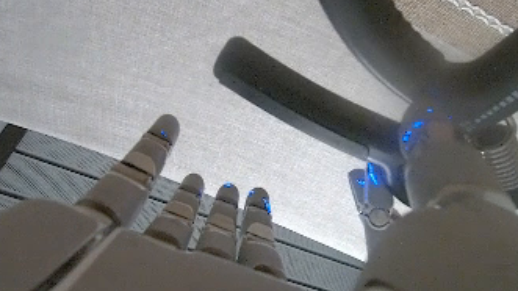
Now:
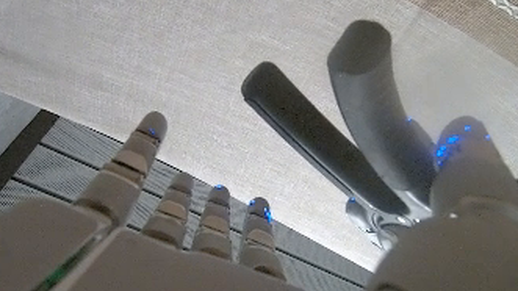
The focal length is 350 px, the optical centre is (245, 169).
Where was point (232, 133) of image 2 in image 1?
[201, 134]
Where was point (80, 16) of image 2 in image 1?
[37, 29]
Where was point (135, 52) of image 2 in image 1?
[97, 62]
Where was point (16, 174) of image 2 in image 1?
out of view
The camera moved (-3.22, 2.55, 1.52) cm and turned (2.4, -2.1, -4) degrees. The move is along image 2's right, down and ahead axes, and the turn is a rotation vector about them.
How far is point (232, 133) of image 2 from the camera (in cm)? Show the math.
Same point in image 1: (201, 134)
Lens distortion: small
With the camera's turn undone = (201, 134) rotated by (-2.4, 2.1, 4) degrees = (216, 146)
Disparity in x = 216 - 232 = -16 px
Pixels from centre = 216 - 245 = -29 px
Depth = (focal length * move right - pixels from centre * move ahead) / disparity = (350 * (-3.22) - (-29) * 1.52) / (-16) = (-1127 - (-44.08)) / (-16) = -1082.92 / (-16) = 67.7 cm
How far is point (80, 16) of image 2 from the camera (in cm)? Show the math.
Same point in image 1: (37, 29)
Lens distortion: small, but non-square pixels can throw off triangulation
Depth by eye ≈ 60.2 cm
